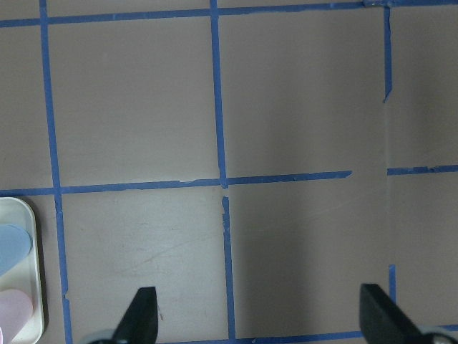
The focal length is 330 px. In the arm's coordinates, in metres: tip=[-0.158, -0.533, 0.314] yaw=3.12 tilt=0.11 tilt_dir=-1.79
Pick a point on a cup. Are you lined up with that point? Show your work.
Cup: pixel (16, 307)
Going straight down, the gripper lands at: (237, 210)
Offset right in the image ≈ -0.303 m
Offset up in the image ≈ -0.122 m
Image right, in the arm's axes = (cos(yaw), sin(yaw)) = (cos(3.12), sin(3.12)) = (-1.000, 0.022)
Image up, in the arm's axes = (-sin(yaw), cos(yaw)) = (-0.022, -1.000)
Move = offset right × image right + offset up × image up = -0.303 × (-1.000, 0.022) + (-0.122) × (-0.022, -1.000) = (0.306, 0.115) m
New position = tip + move = (-0.158, -0.533) + (0.306, 0.115) = (0.148, -0.418) m
Distance to move = √(0.306² + 0.115²) = 0.327 m
Lined up (within 0.02 m)? 0.327 ≥ 0.02, so no
